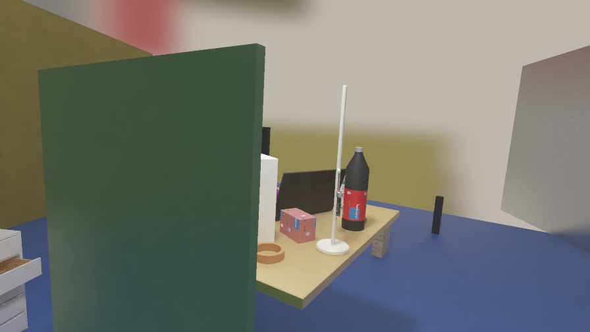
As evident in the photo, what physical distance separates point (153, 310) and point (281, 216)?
51.2 centimetres

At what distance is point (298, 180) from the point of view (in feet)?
3.752

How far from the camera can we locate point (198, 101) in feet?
1.628

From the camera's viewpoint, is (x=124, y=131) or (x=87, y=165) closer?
(x=124, y=131)

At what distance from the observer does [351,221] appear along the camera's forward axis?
111.4cm

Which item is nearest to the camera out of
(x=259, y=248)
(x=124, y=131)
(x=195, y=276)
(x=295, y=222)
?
(x=195, y=276)

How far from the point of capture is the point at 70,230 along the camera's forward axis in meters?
0.810

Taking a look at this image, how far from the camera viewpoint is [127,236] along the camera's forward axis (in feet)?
2.146

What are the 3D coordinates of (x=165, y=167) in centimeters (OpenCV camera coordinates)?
(-24.3, 0.3, 56.0)

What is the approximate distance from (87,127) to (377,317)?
210.6 centimetres

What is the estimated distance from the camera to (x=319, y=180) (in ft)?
3.986

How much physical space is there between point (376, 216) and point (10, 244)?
199.2cm

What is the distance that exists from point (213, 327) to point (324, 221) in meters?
0.735

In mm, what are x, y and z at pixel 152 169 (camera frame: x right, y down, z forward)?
(-279, 7, 583)

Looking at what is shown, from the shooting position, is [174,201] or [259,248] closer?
[174,201]

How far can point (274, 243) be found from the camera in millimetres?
901

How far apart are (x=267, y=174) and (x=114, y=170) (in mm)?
402

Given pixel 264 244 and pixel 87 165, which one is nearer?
pixel 87 165

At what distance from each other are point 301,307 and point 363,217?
530 millimetres

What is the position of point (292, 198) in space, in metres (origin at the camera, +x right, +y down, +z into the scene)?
(-0.009, 0.128, 1.173)

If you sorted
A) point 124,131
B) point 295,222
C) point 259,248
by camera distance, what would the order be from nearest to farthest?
point 124,131, point 259,248, point 295,222

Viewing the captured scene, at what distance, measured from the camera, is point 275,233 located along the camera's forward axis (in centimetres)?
104.9

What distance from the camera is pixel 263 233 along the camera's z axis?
0.931 m
